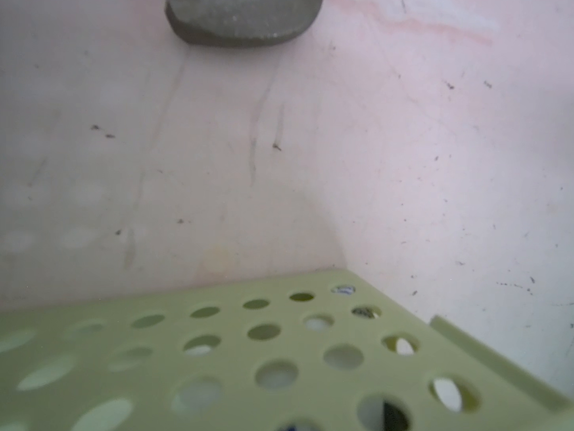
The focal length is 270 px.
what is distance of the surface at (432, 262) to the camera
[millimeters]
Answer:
About 121 millimeters from the camera.
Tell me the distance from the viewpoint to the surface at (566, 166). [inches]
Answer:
About 5.1 inches from the camera.
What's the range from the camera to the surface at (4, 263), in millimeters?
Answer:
85 millimeters.
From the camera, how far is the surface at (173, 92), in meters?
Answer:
The depth is 0.085 meters.
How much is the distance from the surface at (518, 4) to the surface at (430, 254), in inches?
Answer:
They're about 4.4 inches apart.
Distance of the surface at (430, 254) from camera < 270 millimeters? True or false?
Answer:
true
